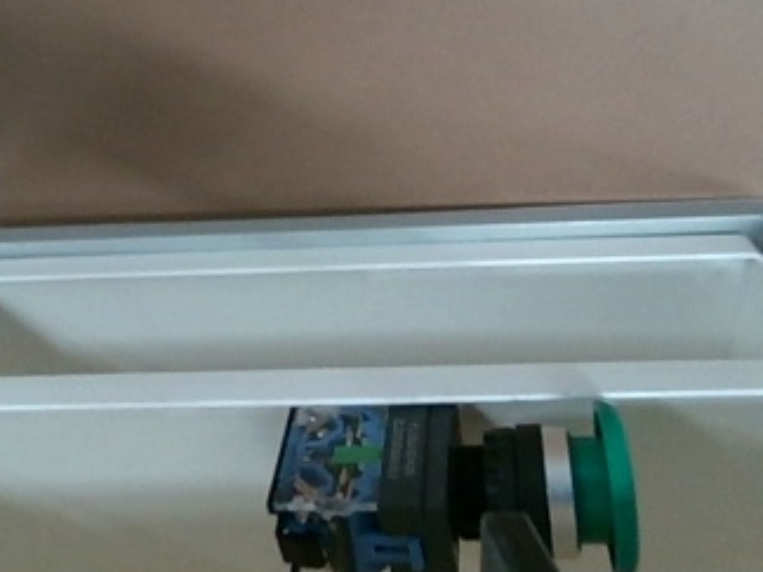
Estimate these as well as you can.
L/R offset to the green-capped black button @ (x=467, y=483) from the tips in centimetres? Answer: 5.2cm to the right
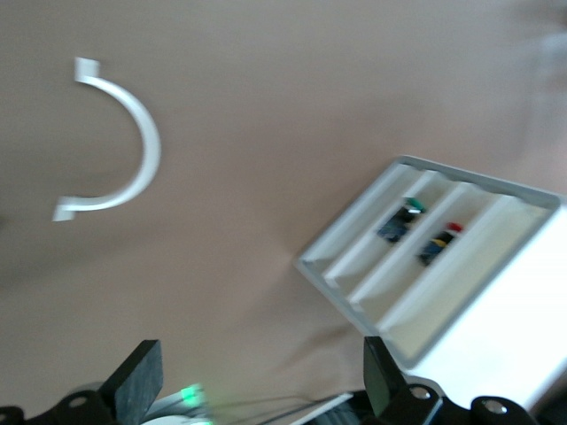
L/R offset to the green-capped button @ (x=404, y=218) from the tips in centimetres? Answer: 19.5cm to the right
